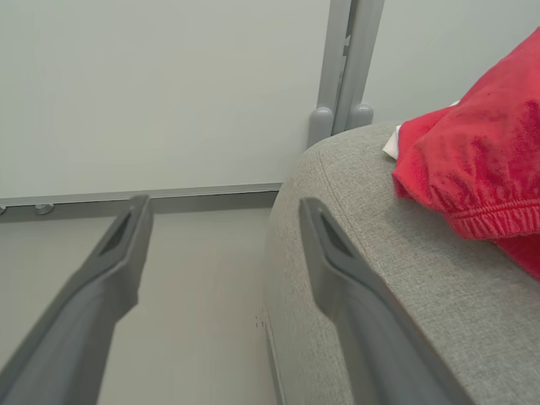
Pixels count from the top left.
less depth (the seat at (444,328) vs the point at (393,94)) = seat at (444,328)
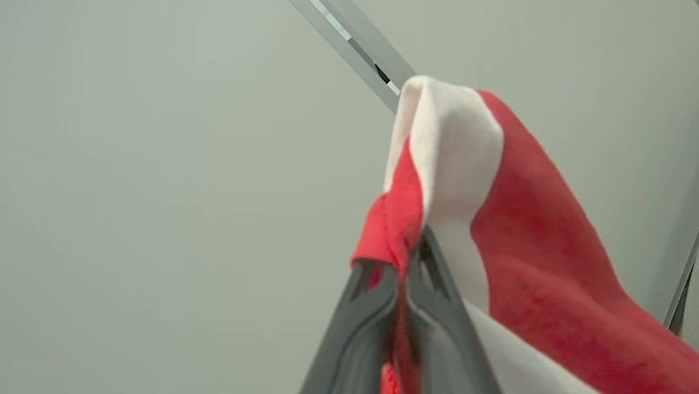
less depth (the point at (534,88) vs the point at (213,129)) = point at (213,129)
